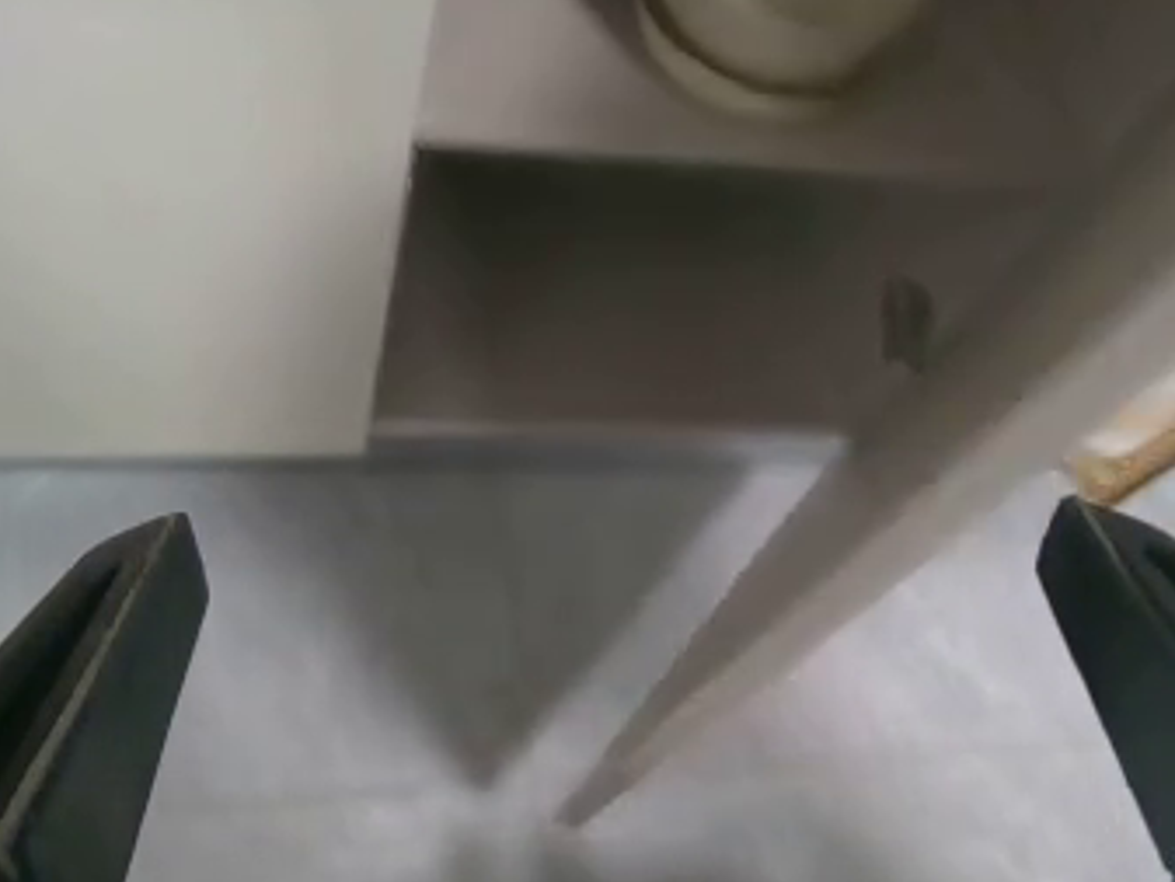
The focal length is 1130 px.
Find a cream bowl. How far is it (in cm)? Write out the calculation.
Location: (786, 8)
Opposite edges: (643, 34), (901, 34)
Size in pixels = 901 - 643 = 258 px
Physical size ≈ 13.2 cm
Distance = focal length · physical size / size in pixels = 1130 · 13.2 / 258 = 57.8 cm
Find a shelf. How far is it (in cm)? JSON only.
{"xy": [584, 81], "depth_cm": 57.9}
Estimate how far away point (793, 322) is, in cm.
90.2
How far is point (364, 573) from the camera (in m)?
0.89
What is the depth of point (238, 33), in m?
0.46
